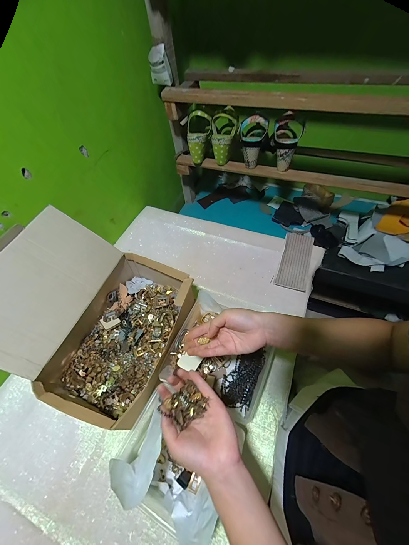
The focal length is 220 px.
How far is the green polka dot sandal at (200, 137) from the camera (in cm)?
72.0
